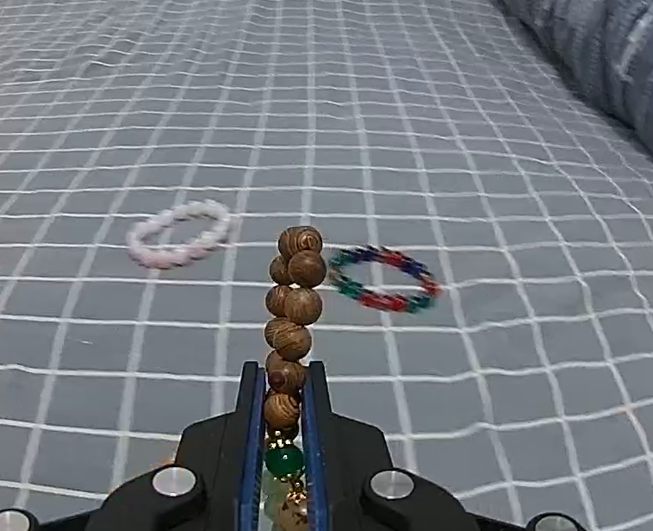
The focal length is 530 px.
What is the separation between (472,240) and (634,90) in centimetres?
34.0

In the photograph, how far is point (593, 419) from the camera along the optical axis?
0.277 meters

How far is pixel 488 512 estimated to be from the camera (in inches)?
9.35

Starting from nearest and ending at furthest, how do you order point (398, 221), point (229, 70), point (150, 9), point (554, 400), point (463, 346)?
point (554, 400) < point (463, 346) < point (398, 221) < point (229, 70) < point (150, 9)

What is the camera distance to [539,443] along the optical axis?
10.53 inches

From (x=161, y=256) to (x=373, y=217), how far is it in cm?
16.1

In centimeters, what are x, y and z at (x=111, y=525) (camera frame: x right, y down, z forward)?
(-2.9, 3.6, 6.2)

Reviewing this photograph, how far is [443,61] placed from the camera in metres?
0.688

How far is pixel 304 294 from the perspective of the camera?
0.358 feet

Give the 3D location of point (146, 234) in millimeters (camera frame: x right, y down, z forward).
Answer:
(-128, -22, 362)

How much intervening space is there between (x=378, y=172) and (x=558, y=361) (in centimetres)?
22.8

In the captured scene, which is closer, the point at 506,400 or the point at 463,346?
the point at 506,400

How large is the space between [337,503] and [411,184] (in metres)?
0.392

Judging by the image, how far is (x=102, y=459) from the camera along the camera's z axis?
24.0 cm

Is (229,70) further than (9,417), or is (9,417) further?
(229,70)

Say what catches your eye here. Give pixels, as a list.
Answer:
- brown wooden bead bracelet (294, 309)

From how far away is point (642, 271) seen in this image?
1.184ft

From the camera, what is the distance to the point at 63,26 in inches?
28.68
